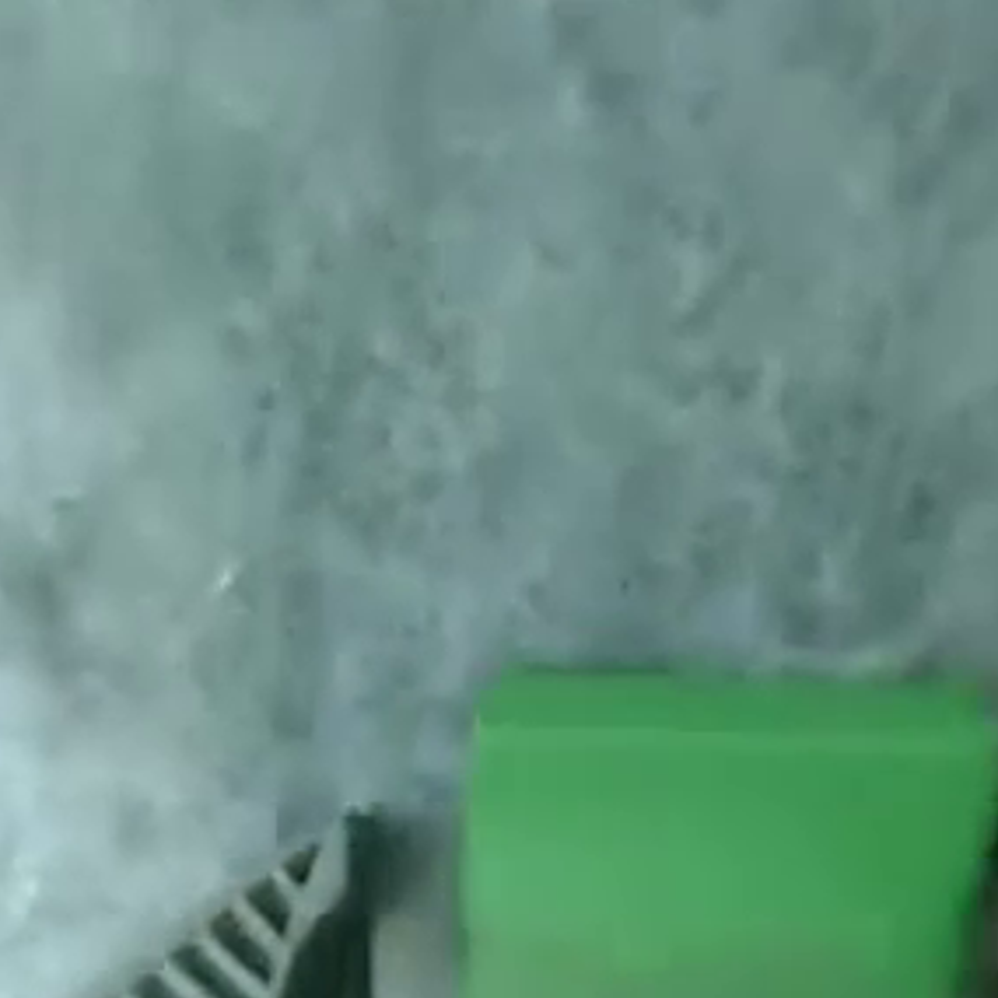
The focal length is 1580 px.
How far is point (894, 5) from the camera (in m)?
0.09
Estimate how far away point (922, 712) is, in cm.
10.3
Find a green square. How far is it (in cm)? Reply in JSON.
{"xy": [723, 877], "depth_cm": 10.5}
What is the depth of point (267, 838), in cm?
11.7
